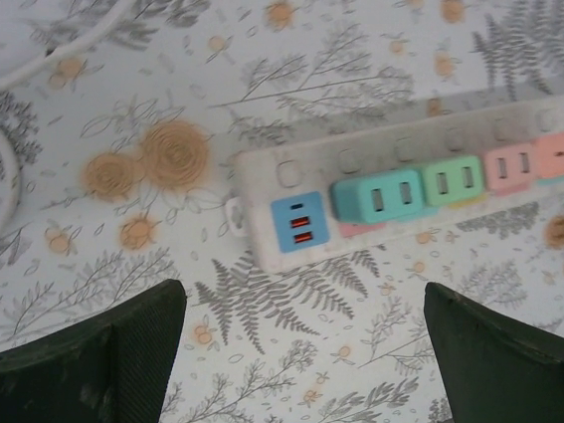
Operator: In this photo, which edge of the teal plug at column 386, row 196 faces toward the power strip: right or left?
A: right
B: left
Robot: B: left
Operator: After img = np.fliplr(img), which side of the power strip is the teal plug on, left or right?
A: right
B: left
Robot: B: left
